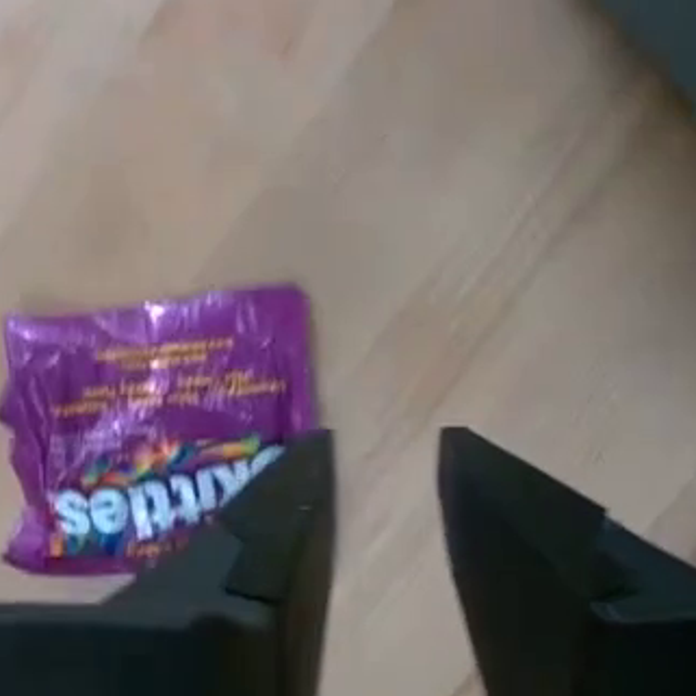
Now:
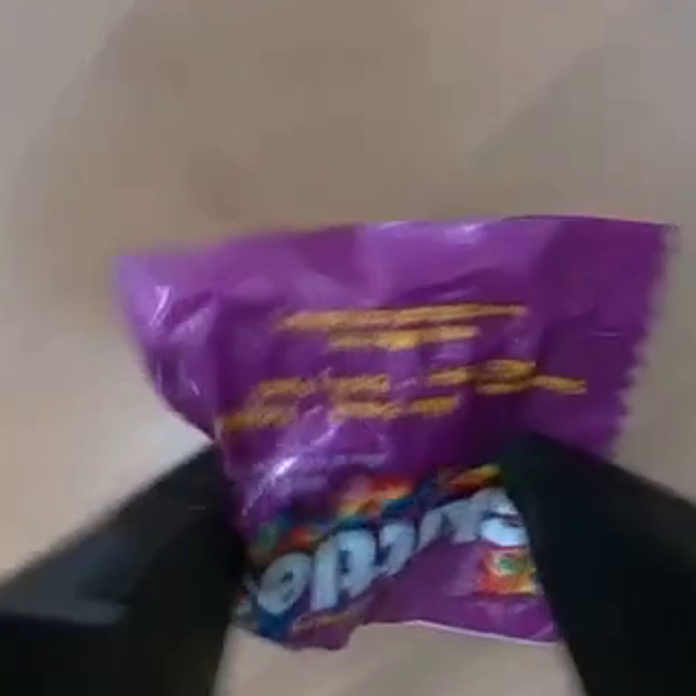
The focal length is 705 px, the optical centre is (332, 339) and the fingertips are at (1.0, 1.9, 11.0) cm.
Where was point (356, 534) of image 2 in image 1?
[153, 482]
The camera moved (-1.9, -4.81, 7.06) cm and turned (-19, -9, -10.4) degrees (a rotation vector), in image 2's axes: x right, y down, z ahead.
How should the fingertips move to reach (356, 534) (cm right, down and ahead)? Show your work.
Match in image 1: (153, 482)
Lens distortion: small
With the camera's turn undone = (153, 482) rotated by (19, 9, 10.4) degrees = (267, 222)
Parallax in y = 222 - 534 = -312 px
Pixels from centre = 222 - 339 = -117 px
Depth = (focal length × move down - pixels from centre × move ahead) / parallax = (705 × (-4.81) - (-117) × 7.06) / (-312) = (-3391.05 - (-826.02)) / (-312) = -2565.03 / (-312) = 8.2 cm
Right of the camera = (x - centre x) × depth / focal length = (356 - 332) × 8.2 / 705 = 0.3 cm
Down from the camera = (y - centre y) × depth / focal length = (534 - 339) × 8.2 / 705 = 2.3 cm
From the fingertips = (right, down, depth) - fingertips = (0.3, 2.3, 8.2) - (1.0, 1.9, 11.0) = (-0.7, 0.4, -2.8) cm
If I closed now, would that point be between the fingertips? maybe
